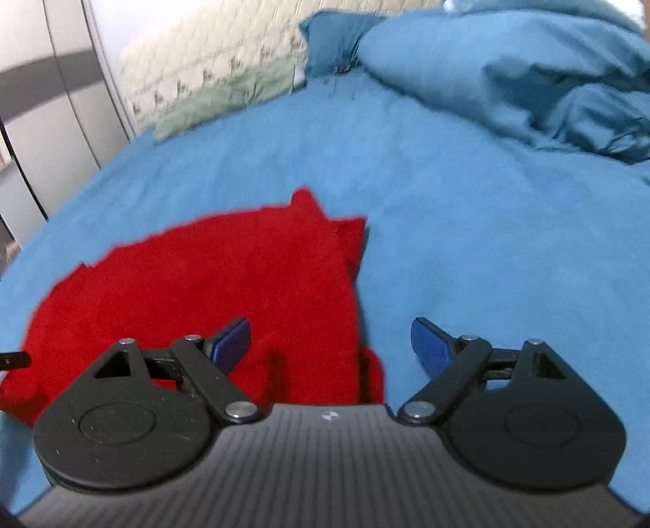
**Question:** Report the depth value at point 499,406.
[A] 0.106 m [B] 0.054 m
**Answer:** B

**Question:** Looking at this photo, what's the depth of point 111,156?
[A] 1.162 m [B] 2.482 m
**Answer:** A

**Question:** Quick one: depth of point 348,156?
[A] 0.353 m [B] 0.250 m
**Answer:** A

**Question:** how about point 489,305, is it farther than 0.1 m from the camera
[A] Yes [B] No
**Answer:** A

